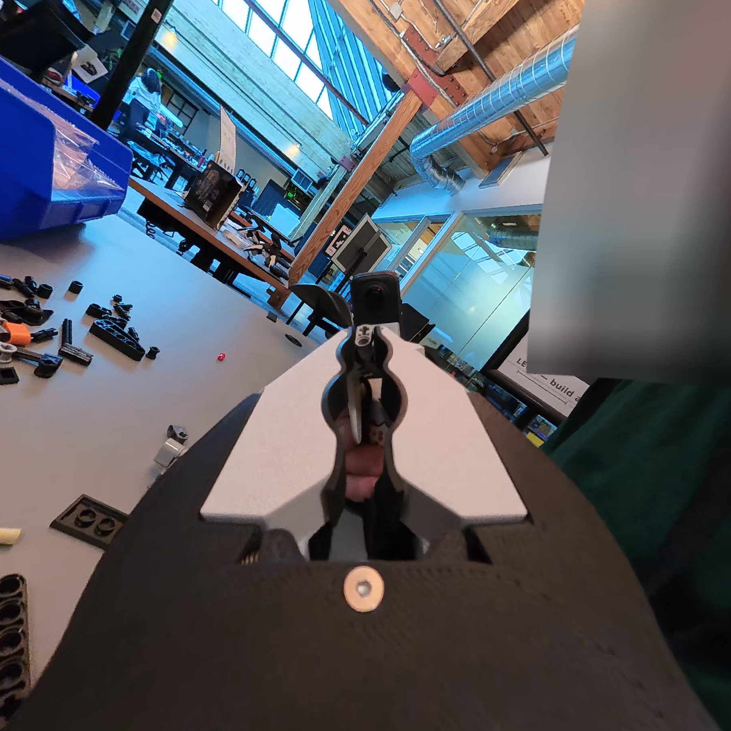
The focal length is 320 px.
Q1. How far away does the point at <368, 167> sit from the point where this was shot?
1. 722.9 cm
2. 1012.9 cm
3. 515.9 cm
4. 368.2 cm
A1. 4

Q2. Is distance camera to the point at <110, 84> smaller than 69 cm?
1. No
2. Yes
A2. 1

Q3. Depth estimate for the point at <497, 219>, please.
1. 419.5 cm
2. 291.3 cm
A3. 1

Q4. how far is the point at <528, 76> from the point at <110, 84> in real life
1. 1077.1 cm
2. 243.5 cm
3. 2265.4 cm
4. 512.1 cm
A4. 2

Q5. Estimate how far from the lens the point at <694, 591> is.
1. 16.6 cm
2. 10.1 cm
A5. 1

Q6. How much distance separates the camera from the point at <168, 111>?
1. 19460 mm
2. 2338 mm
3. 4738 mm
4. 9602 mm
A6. 3

